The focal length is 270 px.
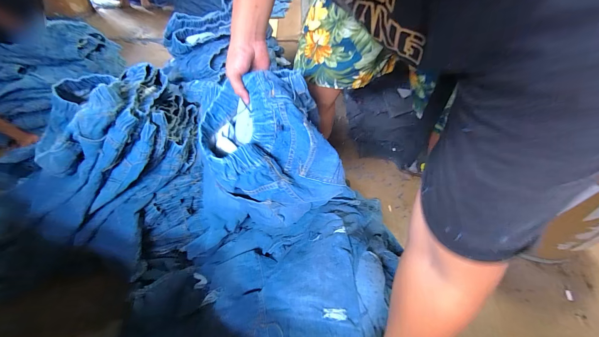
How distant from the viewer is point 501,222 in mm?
192

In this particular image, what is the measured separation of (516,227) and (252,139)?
443 millimetres

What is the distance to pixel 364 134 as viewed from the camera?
1224 mm

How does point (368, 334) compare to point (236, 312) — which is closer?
point (368, 334)

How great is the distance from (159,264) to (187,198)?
220mm

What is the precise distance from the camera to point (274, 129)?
0.53m

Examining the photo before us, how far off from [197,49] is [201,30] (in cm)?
5.9

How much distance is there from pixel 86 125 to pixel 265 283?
512 millimetres

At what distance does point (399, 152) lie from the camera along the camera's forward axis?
126.5 cm

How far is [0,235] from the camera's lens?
855 mm

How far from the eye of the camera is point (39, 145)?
27.53 inches

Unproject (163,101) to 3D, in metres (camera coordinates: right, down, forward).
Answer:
(-0.407, -0.201, 0.799)

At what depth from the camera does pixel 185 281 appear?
0.78m

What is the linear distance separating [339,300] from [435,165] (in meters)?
0.43

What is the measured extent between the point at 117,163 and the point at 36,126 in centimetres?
91.2

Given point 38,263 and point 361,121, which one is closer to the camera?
point 38,263

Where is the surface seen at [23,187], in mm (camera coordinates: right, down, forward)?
(-914, 62, 889)

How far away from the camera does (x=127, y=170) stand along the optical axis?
64.9cm

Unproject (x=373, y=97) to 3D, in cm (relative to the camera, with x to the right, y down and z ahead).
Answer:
(33.4, -31.8, 121.0)

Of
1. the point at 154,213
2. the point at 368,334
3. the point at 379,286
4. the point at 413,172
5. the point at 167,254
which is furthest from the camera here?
the point at 413,172

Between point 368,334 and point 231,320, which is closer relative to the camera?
point 368,334

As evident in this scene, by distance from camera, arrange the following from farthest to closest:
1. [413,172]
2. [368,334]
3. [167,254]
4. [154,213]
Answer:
[413,172] → [167,254] → [154,213] → [368,334]

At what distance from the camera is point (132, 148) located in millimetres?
644
